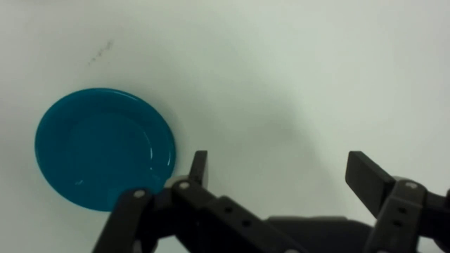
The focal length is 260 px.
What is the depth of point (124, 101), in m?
0.183
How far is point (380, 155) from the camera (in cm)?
21.4
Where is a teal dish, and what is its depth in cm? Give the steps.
Position in the image: (105, 148)
Edges: (41, 172), (165, 121)
Apparent size = sqrt((165 - 41)^2 + (172 - 121)^2) = 134 px
Real size ≈ 9.9 cm
Distance from the camera = focal length * real size / apparent size = 260 * 9.9 / 134 = 19.2 cm
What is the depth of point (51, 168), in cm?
19.1
